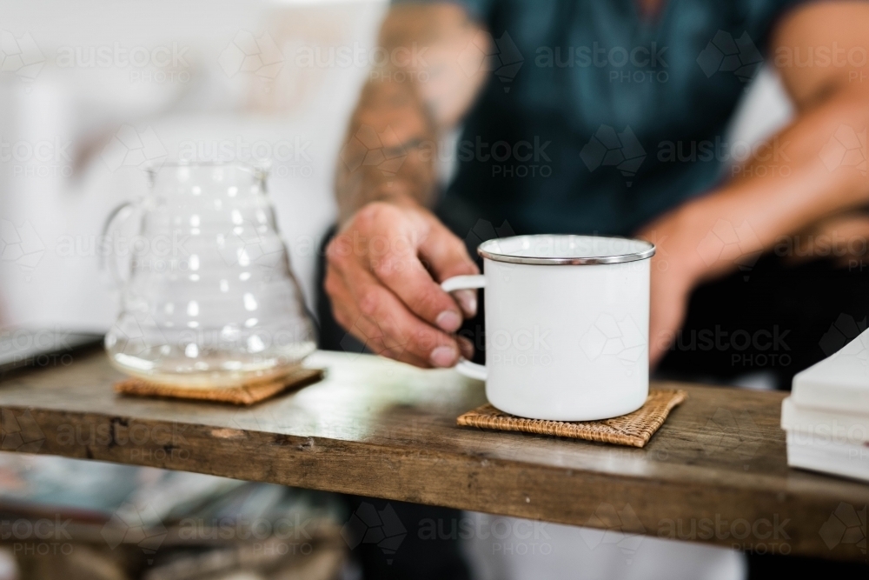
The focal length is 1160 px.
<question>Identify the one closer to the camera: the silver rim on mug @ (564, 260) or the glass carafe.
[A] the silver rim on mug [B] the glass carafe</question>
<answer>[A]</answer>
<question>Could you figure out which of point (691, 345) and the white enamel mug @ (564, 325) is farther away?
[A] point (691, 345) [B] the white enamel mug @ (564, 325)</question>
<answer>[A]</answer>
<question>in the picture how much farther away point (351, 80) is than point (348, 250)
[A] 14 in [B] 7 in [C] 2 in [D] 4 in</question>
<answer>[B]</answer>
